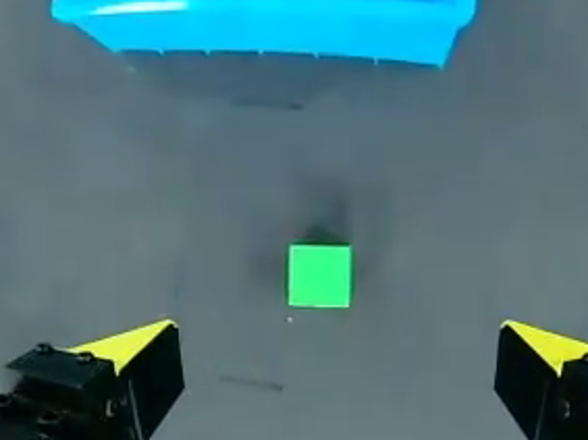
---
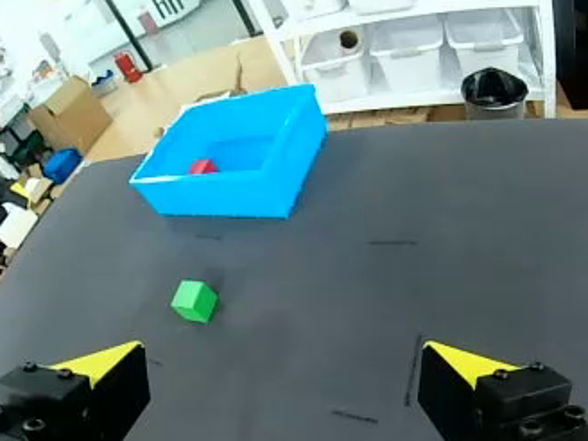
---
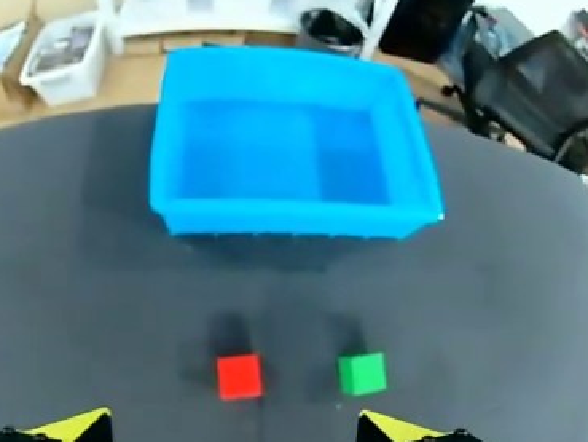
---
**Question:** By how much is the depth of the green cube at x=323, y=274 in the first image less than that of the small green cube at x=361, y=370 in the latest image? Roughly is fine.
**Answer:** 38 millimetres

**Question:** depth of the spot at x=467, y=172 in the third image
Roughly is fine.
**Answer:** 389 millimetres

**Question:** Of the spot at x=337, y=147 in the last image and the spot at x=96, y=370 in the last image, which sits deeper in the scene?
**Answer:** the spot at x=337, y=147 in the last image

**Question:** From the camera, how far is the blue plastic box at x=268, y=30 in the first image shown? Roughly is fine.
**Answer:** 211 millimetres

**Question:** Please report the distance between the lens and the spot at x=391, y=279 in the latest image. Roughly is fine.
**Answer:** 309 millimetres

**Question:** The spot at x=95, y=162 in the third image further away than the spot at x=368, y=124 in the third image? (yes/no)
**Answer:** no

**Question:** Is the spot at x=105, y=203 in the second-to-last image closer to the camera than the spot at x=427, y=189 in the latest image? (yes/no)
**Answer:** no

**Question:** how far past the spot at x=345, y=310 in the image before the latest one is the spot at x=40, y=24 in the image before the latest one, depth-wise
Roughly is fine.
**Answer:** 3174 millimetres

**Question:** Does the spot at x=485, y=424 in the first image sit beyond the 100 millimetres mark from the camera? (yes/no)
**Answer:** yes

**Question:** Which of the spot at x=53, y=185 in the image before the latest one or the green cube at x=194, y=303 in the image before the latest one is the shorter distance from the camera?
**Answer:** the green cube at x=194, y=303 in the image before the latest one

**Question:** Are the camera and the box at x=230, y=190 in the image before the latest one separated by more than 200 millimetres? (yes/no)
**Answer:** yes

